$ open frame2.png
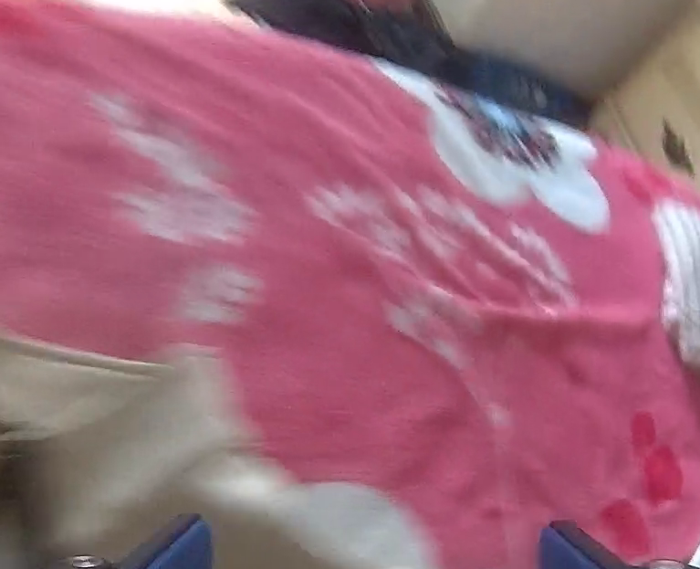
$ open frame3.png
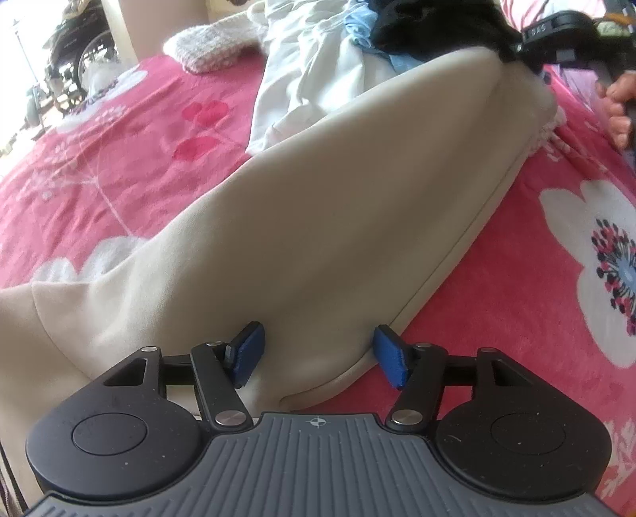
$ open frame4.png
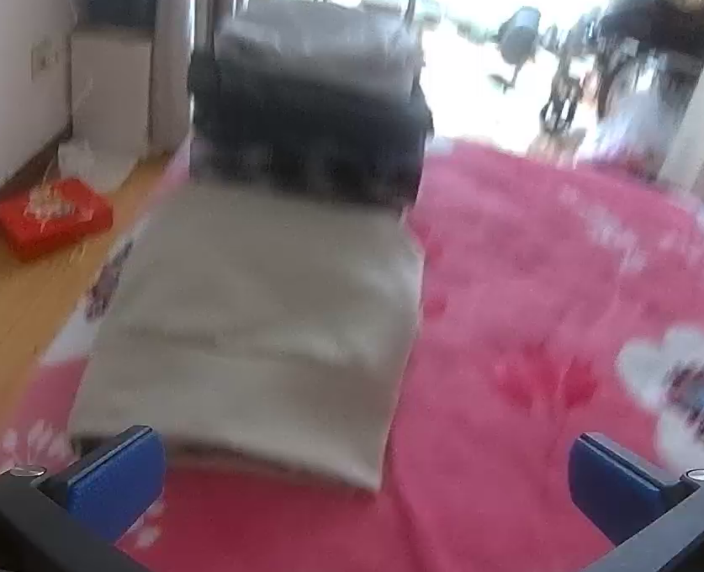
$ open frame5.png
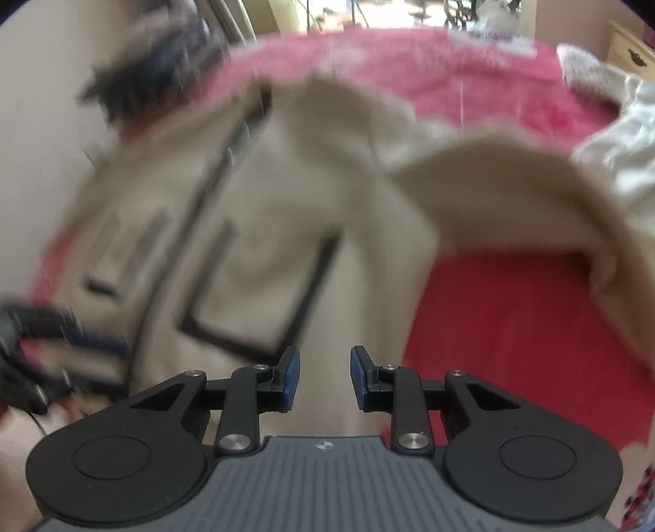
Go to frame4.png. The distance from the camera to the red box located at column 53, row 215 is 49.4 inches.
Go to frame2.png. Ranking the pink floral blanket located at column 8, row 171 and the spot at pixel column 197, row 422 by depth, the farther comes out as the pink floral blanket located at column 8, row 171.
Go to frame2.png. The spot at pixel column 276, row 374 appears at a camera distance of 13.6 inches.
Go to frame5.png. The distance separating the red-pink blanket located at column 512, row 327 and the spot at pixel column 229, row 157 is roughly 13.4 inches.
